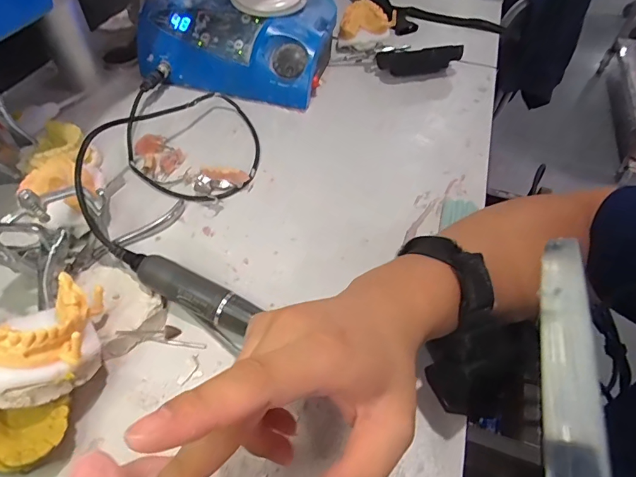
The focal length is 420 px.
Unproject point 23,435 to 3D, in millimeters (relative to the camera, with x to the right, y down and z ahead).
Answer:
(-172, 115, 243)

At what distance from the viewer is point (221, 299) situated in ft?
1.022

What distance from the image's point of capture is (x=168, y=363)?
0.988 feet

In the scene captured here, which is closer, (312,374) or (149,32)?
(312,374)

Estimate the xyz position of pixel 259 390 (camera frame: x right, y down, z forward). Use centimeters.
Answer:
(-2.1, 5.5, 15.0)

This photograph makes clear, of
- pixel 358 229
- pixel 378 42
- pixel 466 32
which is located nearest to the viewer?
pixel 358 229

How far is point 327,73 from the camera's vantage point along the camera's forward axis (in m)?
0.577

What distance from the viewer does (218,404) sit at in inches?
5.56

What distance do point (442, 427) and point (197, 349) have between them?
0.182 m

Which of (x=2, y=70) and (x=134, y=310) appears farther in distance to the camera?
(x=2, y=70)

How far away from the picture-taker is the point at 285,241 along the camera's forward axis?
38.1 cm

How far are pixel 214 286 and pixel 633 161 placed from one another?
7.135 feet

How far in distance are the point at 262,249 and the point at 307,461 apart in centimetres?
17.6

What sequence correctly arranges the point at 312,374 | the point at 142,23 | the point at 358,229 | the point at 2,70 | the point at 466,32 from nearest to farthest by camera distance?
the point at 312,374 → the point at 358,229 → the point at 2,70 → the point at 142,23 → the point at 466,32

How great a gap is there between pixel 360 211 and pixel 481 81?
32.9cm

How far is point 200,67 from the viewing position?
51.7cm

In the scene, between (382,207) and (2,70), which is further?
(2,70)

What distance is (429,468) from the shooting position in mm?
267

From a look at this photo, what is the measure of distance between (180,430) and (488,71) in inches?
25.01

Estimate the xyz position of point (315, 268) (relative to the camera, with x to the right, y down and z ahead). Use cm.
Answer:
(-0.2, 2.6, 36.1)

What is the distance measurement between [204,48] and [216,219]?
250 mm

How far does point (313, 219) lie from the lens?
0.396 m

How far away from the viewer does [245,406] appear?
14.5cm
